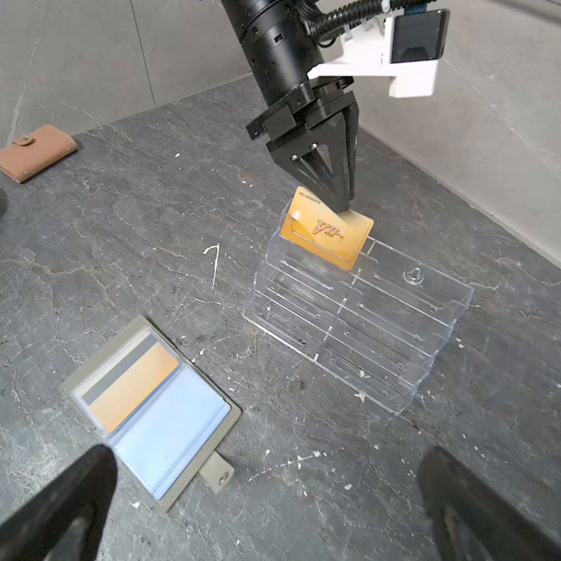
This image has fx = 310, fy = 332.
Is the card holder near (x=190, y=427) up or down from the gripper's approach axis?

down

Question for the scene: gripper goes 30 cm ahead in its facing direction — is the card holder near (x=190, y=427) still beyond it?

No

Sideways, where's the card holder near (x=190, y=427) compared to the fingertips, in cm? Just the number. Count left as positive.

+8.2

